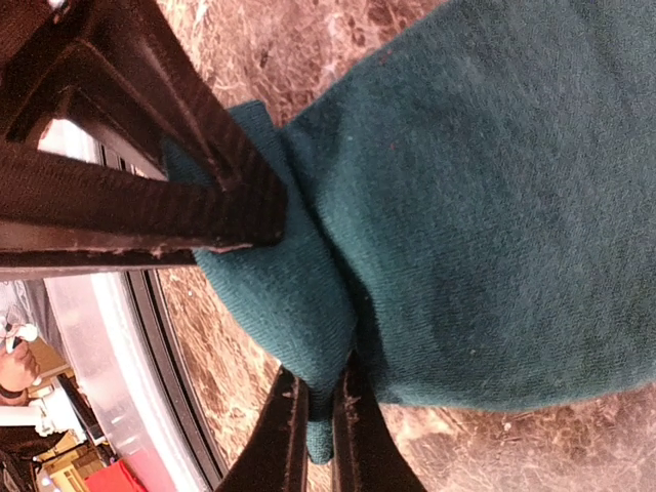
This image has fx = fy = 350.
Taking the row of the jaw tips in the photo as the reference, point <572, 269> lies above it.
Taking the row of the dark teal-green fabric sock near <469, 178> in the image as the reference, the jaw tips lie below it.
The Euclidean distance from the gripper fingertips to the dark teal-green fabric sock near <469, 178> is 5cm.
